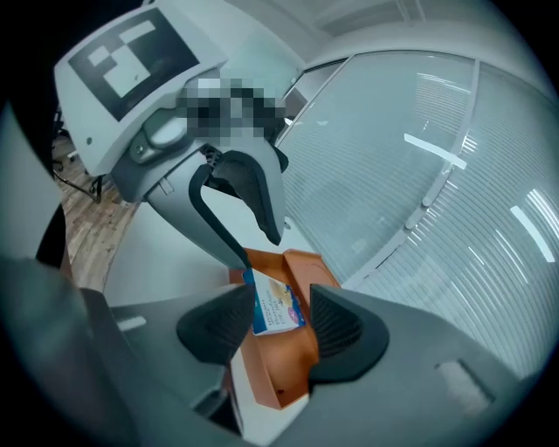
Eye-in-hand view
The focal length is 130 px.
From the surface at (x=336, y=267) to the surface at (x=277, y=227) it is 450 mm.
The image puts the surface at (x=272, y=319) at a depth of 142 mm.
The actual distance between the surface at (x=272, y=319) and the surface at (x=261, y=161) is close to 177 mm.
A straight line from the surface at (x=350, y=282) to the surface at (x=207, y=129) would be 516 mm long.
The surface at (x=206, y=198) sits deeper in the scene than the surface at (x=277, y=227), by 244 mm.
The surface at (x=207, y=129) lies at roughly 82 mm from the camera.
